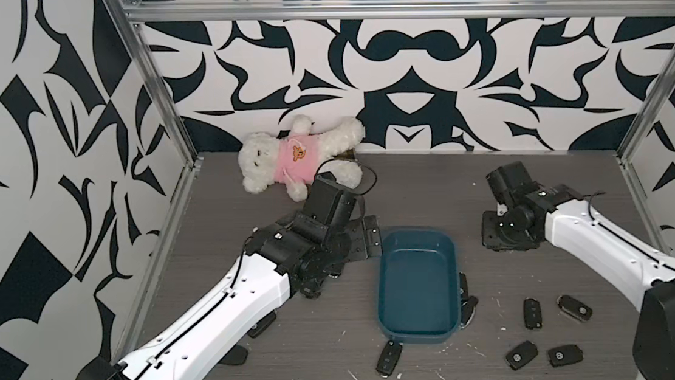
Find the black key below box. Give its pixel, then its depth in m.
(391, 352), 0.879 m
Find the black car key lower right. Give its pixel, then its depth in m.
(557, 355), 0.874 m
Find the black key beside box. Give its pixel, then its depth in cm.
(468, 302), 95.0 cm
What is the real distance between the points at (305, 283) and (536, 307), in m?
0.567
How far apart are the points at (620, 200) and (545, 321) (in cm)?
41.4
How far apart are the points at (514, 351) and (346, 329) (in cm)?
33.0
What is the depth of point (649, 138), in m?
1.186
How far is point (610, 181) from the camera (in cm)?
119.2
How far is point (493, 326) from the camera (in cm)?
92.3
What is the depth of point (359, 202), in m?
0.638
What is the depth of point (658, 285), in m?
0.497
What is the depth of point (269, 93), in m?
1.122
